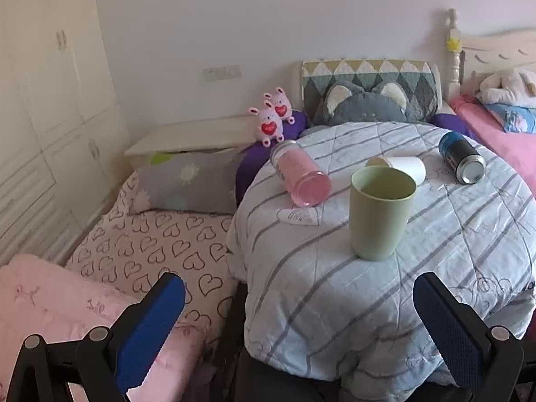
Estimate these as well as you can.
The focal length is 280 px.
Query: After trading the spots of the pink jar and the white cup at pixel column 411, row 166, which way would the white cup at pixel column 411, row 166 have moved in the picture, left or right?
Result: left
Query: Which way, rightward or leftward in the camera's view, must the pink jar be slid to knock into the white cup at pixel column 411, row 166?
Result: rightward
